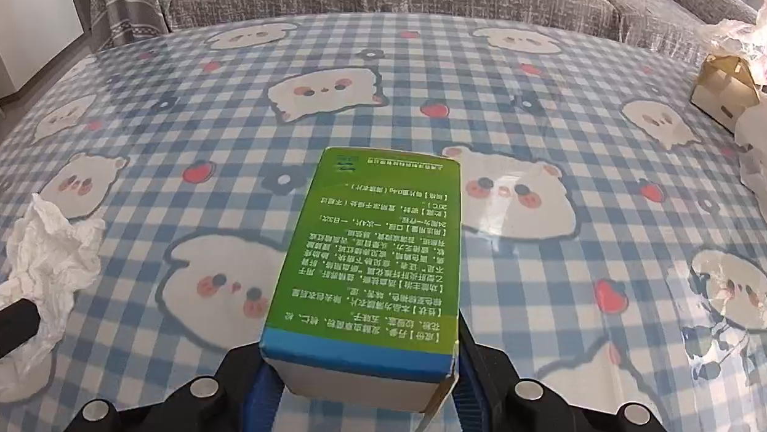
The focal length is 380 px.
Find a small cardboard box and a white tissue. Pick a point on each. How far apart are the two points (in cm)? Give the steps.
Small cardboard box: at (362, 312), depth ≈ 9.0 cm
White tissue: at (52, 253), depth ≈ 13.6 cm
Difference across the image ≈ 15.3 cm
Depth difference = 13.6 - 9.0 = 4.6 cm
Total distance = √(difference across the image² + depth difference²) = √(15.3² + 4.6²) = 16.0 cm
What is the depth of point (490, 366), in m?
0.083
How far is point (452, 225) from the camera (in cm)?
10.6
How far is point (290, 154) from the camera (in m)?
0.262
